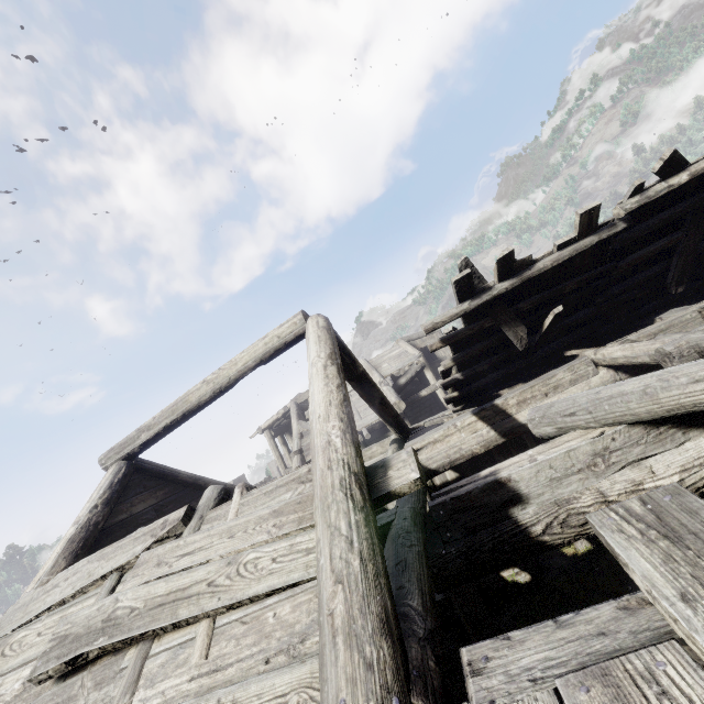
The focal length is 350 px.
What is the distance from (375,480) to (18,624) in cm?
426

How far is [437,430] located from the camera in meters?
7.79

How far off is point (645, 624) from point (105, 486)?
7.37 metres

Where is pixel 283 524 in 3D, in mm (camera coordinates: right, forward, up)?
(-602, 3084, -1508)

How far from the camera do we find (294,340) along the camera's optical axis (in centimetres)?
609

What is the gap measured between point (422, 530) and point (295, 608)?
1656 mm

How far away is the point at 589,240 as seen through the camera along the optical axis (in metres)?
6.38

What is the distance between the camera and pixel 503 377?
30.3 ft

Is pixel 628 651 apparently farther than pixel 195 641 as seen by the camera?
No

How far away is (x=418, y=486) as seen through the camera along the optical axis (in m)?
2.89

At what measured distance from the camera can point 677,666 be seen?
1.25 meters

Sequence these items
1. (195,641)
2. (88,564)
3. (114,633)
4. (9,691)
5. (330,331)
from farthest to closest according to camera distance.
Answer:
(330,331) → (88,564) → (9,691) → (114,633) → (195,641)

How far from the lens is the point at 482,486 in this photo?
12.3ft

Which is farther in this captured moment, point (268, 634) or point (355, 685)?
point (268, 634)

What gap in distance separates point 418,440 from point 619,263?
5.51m

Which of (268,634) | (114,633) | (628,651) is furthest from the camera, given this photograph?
(114,633)

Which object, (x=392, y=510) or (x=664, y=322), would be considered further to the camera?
(x=664, y=322)

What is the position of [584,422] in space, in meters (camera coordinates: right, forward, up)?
(2.50, 3.78, -0.76)

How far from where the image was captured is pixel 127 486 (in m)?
6.63

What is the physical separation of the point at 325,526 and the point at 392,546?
1138 mm

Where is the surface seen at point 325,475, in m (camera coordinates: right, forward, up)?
(-0.21, 2.80, -0.98)

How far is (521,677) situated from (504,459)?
30.5ft

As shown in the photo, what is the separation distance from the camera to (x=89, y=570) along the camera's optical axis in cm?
382
